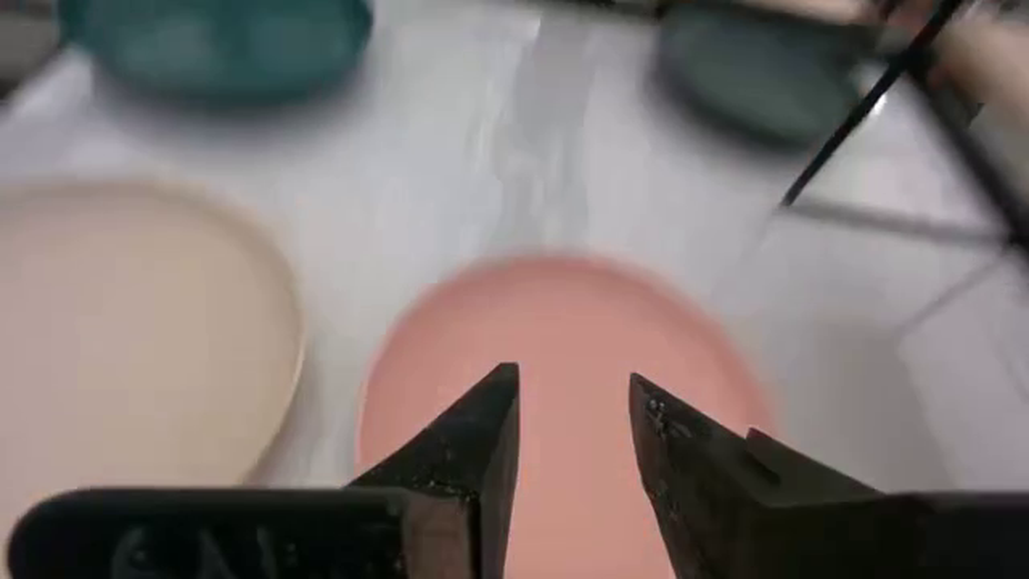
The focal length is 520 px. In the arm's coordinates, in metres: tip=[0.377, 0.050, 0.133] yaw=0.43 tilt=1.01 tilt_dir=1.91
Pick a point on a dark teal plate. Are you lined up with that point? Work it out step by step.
Dark teal plate: pixel (209, 50)
Going straight down, the gripper lands at: (493, 530)
Offset right in the picture: about -0.211 m
Offset up in the picture: about 0.299 m
Picture right, in the arm's axes = (cos(yaw), sin(yaw)) = (cos(0.43), sin(0.43)) = (0.909, 0.417)
Picture up, in the arm's axes = (-sin(yaw), cos(yaw)) = (-0.417, 0.909)
Move = offset right * picture right + offset up * picture up = -0.211 * (0.909, 0.417) + 0.299 * (-0.417, 0.909) = (-0.316, 0.184) m
Target = tip + move = (0.377, 0.050) + (-0.316, 0.184) = (0.061, 0.234) m
Length of the move = sqrt((-0.316)^2 + 0.184^2) = 0.366 m
Lined up (within 0.02 m)? 0.366 >= 0.02, so no
